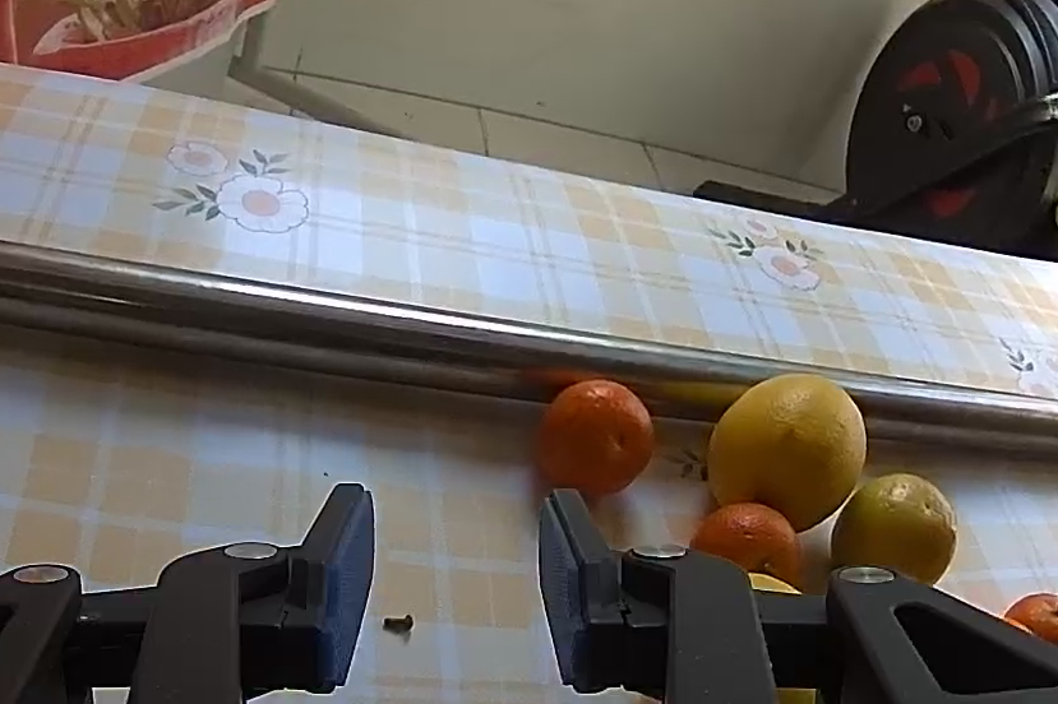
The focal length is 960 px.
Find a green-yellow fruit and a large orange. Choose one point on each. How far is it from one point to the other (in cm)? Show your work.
Green-yellow fruit: at (897, 523), depth ≈ 29.6 cm
Large orange: at (592, 431), depth ≈ 30.4 cm
Gap across the image ≈ 11.3 cm
Depth gap = 30.4 - 29.6 = 0.8 cm
Straight-line distance = sqrt(gap across the image^2 + depth gap^2) = sqrt(11.3^2 + 0.8^2) = 11.3 cm
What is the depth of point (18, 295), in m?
0.289
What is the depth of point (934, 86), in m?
1.265
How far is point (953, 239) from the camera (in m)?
1.196
